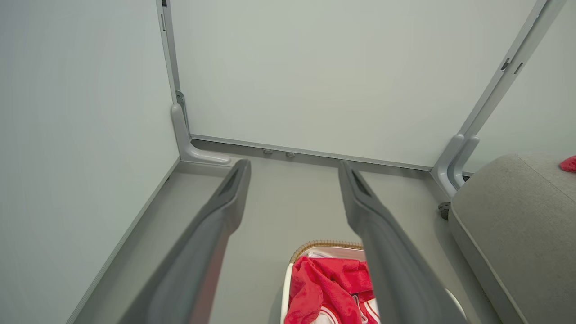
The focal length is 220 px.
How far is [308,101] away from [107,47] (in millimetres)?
508

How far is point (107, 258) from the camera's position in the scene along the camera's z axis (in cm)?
41.1

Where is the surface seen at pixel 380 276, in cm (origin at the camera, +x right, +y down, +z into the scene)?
(2.8, 3.7, 6.5)

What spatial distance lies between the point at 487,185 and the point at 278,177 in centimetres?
59.4

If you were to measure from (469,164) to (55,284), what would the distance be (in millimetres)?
1199

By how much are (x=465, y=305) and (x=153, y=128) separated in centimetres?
87.0

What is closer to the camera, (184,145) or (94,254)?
(94,254)

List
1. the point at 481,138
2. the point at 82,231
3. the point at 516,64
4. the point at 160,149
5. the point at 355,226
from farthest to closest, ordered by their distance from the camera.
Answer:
the point at 481,138 > the point at 516,64 > the point at 160,149 > the point at 82,231 > the point at 355,226

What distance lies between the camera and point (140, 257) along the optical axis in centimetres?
51.0

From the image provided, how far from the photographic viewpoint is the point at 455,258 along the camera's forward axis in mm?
618

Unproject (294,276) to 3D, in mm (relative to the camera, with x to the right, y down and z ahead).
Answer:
(11, 203, 360)

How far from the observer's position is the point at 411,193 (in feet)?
2.684

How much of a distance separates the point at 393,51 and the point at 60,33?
701 mm

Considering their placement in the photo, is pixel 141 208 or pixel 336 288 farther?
pixel 141 208

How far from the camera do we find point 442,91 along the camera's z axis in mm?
673

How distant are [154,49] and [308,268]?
0.556m

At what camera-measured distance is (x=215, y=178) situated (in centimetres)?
74.5

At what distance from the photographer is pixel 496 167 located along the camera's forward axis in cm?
52.9

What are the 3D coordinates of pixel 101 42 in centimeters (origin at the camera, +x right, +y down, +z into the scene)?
(-29.4, -17.7, 32.8)

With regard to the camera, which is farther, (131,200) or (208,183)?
(208,183)

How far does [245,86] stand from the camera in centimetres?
67.9

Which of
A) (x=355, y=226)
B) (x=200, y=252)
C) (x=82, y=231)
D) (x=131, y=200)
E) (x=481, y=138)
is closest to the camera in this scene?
(x=200, y=252)

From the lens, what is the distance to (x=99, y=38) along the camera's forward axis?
322 mm
